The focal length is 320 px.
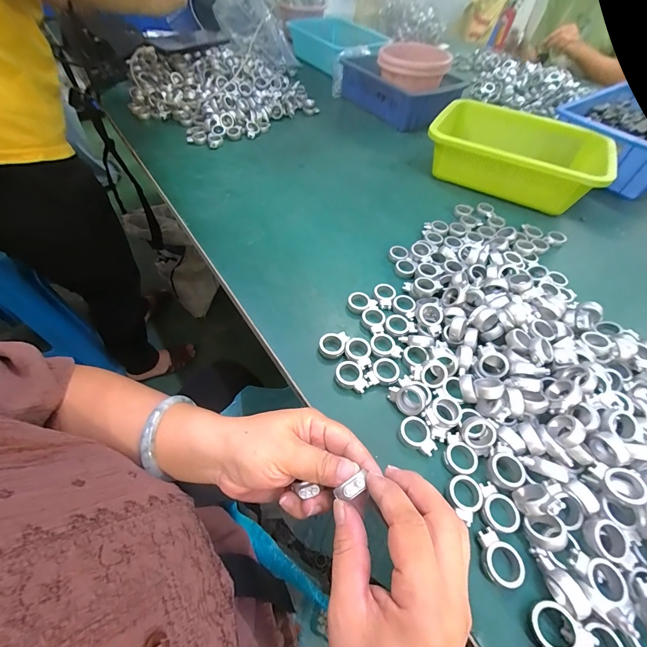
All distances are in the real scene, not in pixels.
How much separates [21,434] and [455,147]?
0.588 metres

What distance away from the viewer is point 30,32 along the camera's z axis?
0.398m

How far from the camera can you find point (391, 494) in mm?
184

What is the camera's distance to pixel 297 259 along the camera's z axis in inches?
16.07

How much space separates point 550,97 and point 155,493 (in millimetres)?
1062

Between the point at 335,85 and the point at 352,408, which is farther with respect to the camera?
the point at 335,85

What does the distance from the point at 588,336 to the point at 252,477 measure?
0.353m

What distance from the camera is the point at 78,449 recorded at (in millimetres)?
210

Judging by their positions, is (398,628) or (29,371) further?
(29,371)

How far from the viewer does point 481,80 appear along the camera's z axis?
80.0 centimetres

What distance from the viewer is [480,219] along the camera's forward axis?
471 mm

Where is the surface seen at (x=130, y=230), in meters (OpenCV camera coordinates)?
(-0.603, -0.291, 0.986)

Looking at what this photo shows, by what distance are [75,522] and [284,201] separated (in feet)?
1.420

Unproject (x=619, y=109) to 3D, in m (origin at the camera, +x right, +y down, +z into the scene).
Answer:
(0.554, -0.401, 0.591)

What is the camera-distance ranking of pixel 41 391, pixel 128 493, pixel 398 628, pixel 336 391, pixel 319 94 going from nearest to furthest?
pixel 398 628 → pixel 128 493 → pixel 41 391 → pixel 336 391 → pixel 319 94

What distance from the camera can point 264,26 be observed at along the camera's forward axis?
788mm

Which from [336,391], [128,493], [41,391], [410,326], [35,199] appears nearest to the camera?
[128,493]

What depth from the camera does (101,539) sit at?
6.49 inches

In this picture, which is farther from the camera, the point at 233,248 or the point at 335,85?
the point at 335,85

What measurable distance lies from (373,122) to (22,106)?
0.602 m

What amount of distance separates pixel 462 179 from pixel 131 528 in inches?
23.80

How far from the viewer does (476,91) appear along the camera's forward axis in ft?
2.573

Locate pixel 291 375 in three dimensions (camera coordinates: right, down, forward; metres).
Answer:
(-0.031, 0.051, 0.310)
